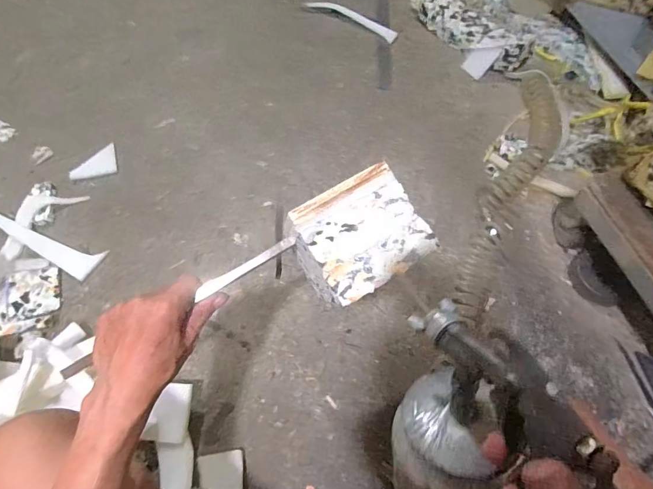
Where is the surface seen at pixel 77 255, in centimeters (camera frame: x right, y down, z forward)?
(-50.6, 2.3, 78.6)

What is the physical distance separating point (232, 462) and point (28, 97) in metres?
1.09

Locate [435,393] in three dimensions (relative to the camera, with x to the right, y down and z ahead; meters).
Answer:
(0.083, 0.114, 0.300)

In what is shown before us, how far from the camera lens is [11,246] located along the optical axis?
2.593 ft

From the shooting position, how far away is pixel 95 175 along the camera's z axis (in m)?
0.88

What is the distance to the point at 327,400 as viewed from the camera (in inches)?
25.58

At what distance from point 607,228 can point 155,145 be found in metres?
0.92

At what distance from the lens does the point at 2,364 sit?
2.064ft

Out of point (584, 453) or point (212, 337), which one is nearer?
point (584, 453)

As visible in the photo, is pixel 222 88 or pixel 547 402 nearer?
pixel 547 402

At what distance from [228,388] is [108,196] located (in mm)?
511

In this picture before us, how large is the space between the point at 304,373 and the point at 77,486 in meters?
0.41

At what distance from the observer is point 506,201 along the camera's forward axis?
2.686 feet

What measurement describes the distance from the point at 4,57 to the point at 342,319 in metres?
1.27

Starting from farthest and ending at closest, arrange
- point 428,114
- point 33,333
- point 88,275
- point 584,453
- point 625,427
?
point 428,114 → point 88,275 → point 33,333 → point 625,427 → point 584,453

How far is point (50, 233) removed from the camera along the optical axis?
813 mm

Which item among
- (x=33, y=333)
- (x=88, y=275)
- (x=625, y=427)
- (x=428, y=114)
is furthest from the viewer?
(x=428, y=114)

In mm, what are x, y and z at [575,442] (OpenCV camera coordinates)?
(110, 87, 175)

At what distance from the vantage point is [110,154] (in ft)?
3.02

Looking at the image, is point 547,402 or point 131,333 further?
point 131,333

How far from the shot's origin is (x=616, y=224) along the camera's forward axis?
2.006 feet

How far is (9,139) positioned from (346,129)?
2.721 feet

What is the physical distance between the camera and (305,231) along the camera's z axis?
332 mm
